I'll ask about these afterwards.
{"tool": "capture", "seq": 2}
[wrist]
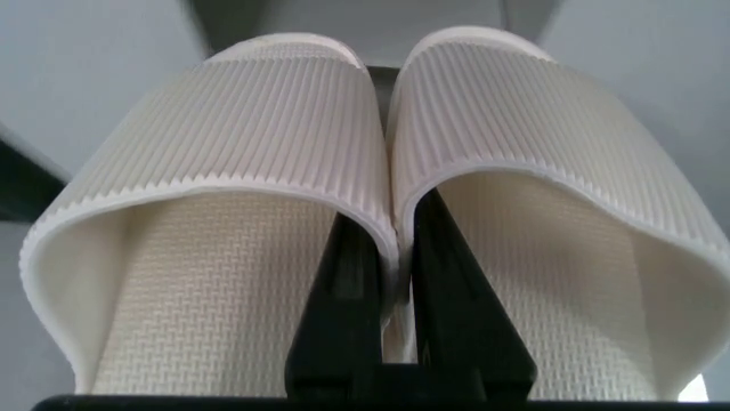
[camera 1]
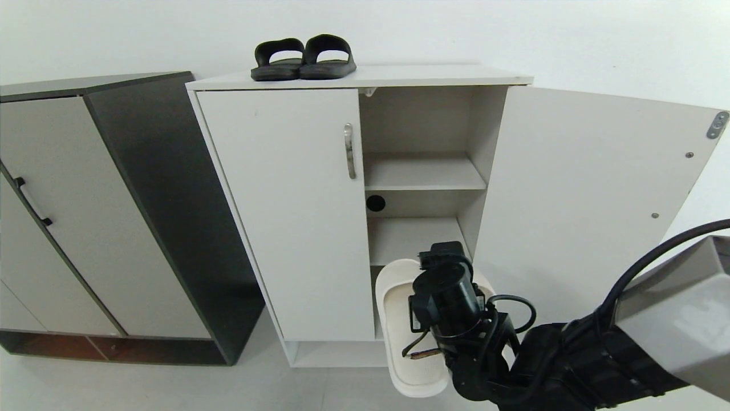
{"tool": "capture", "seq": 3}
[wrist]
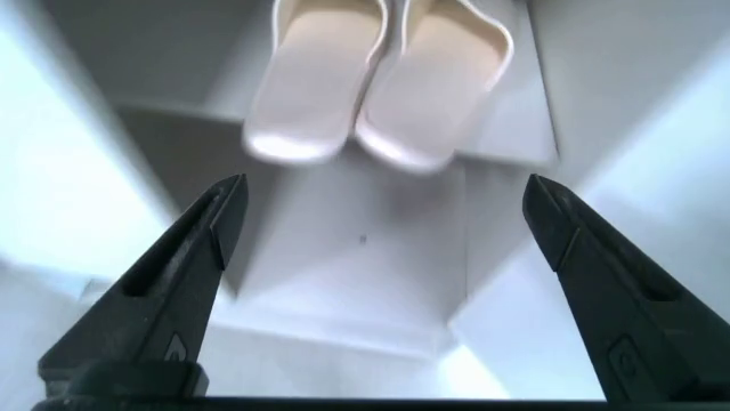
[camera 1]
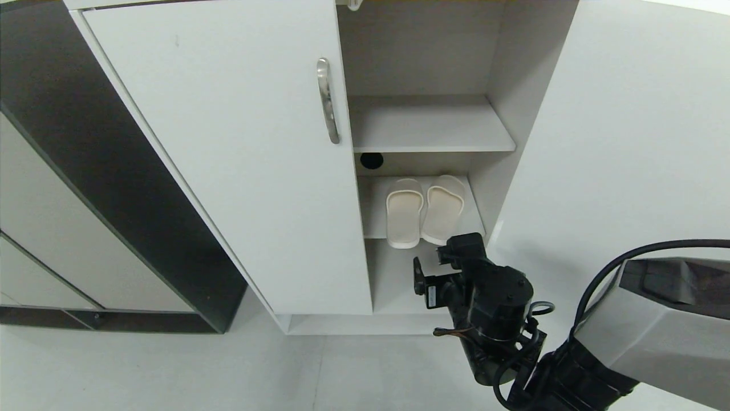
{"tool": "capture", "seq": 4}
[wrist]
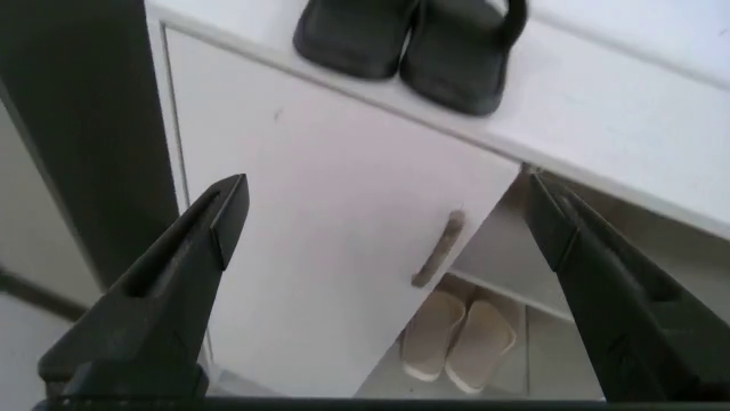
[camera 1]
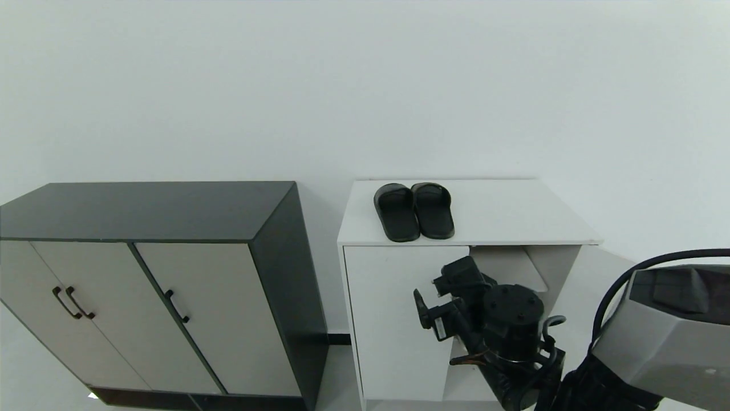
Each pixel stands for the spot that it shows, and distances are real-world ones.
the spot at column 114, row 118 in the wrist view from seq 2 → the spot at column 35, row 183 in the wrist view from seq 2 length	200 mm
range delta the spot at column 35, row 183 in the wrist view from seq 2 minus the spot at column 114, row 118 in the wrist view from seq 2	99 mm
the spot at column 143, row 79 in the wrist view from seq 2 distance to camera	310 mm
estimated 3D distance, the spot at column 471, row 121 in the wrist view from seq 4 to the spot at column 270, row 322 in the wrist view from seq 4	390 mm
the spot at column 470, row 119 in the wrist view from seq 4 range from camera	280 mm
